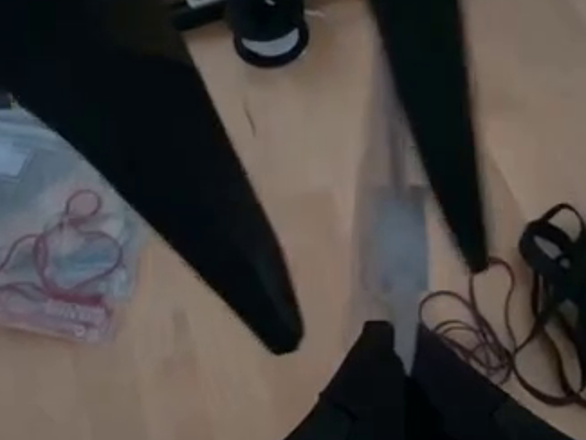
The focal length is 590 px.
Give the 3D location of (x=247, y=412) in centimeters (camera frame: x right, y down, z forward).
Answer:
(-3.0, 12.9, 39.0)

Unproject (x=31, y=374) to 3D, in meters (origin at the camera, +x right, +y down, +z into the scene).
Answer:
(-0.184, 0.109, 0.424)

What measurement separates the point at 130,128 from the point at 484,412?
2.27 inches

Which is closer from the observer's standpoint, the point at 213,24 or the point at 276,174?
the point at 276,174

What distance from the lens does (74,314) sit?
0.44m

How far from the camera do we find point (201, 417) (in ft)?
1.29

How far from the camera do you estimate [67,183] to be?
471 millimetres

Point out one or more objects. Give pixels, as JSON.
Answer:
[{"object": "clear bag", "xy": [392, 258]}]

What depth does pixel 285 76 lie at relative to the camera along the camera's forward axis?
19.89 inches

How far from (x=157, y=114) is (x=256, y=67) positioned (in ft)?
1.47

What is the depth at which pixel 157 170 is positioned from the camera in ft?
0.26

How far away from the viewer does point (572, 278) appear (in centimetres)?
37.3

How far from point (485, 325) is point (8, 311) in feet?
1.13

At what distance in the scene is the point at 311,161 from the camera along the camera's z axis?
46.6cm

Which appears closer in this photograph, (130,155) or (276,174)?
(130,155)

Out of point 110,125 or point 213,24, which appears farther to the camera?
point 213,24

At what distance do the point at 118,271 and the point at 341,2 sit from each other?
30.4 cm

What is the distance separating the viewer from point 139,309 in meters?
0.43
